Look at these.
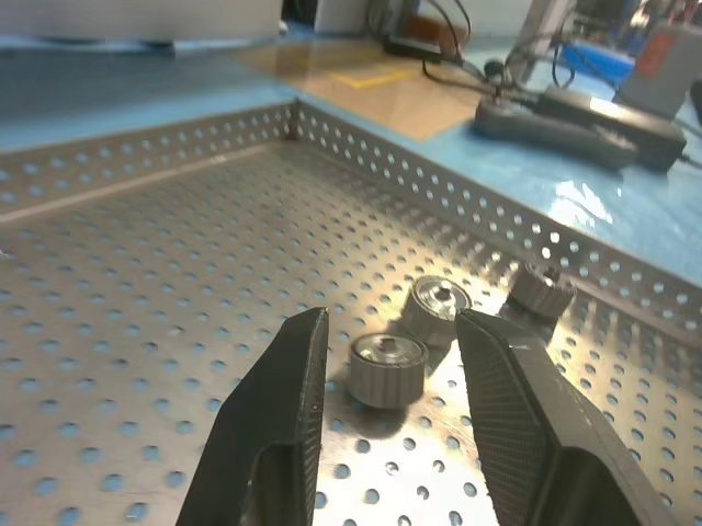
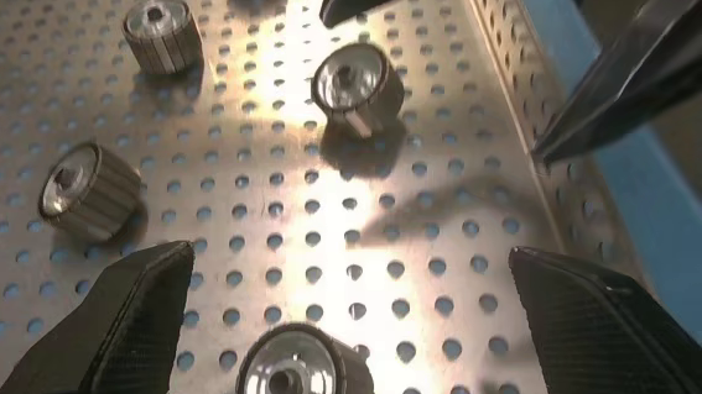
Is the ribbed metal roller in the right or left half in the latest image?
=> left
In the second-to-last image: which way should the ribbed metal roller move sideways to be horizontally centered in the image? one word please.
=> left
